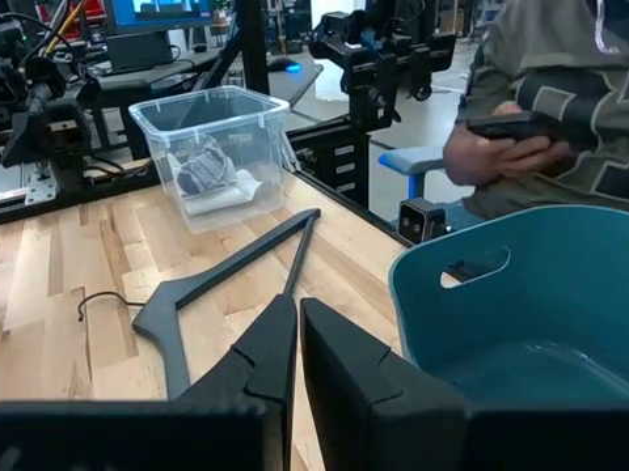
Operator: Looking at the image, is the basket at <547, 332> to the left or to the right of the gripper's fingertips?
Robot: right
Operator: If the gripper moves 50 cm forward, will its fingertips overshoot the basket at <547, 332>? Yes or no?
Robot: yes
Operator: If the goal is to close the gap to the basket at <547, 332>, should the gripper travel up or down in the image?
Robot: down
